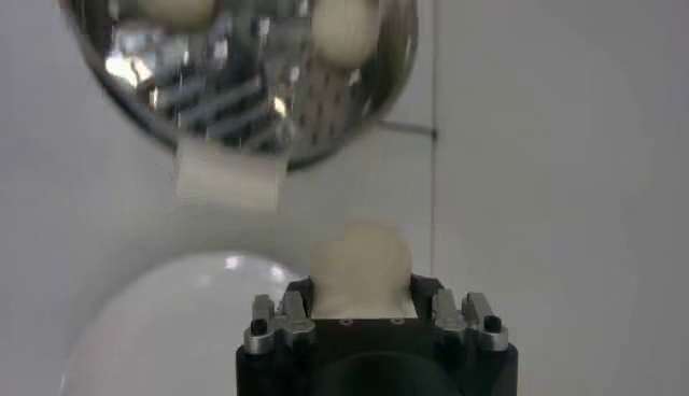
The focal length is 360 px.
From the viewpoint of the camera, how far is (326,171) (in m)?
0.525

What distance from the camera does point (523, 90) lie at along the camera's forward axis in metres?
0.450

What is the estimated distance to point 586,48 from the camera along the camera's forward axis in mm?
381

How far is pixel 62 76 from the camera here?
410 millimetres

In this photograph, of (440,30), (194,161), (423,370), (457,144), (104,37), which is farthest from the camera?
(440,30)

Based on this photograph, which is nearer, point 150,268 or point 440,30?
point 150,268

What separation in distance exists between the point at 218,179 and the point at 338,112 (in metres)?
0.159

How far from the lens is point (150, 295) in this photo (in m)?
0.408

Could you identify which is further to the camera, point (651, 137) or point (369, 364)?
point (651, 137)

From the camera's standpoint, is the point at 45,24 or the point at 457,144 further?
the point at 457,144

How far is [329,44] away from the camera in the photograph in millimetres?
368

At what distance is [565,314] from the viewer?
37.4 centimetres

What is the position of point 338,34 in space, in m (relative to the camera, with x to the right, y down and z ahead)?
(-0.010, -0.169, 0.360)

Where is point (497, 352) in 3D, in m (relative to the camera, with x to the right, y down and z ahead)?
(0.062, 0.062, 0.147)

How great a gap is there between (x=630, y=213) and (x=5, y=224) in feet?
2.056

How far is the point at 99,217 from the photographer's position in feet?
1.340

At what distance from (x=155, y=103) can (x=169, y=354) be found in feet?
0.943

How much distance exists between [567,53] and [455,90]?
183mm

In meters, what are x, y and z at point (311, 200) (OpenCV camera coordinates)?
(-0.053, -0.002, 0.512)

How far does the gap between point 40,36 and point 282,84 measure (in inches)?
11.78

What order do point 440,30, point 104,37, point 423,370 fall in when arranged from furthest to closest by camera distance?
point 440,30 > point 104,37 > point 423,370

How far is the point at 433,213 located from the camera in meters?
0.589

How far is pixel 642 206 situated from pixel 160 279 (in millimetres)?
499
